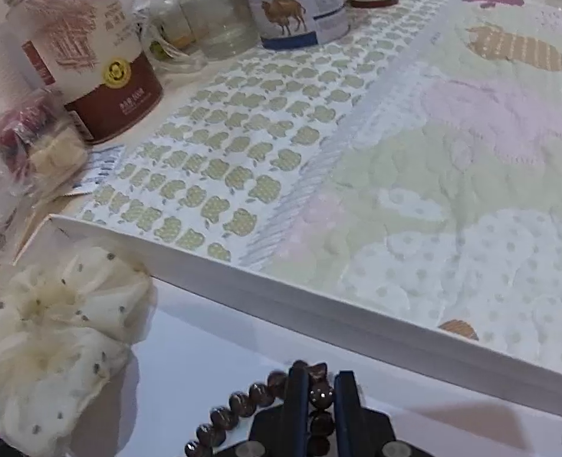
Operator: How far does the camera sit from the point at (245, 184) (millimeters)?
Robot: 222 mm
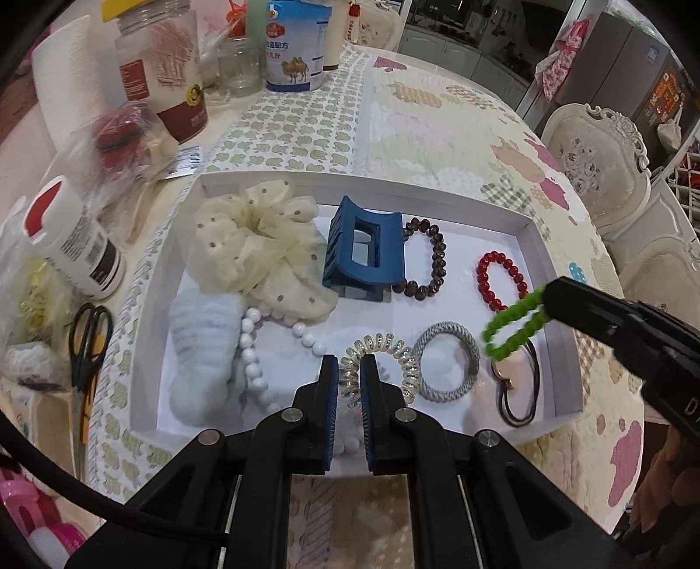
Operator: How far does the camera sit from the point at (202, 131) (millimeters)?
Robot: 276 mm
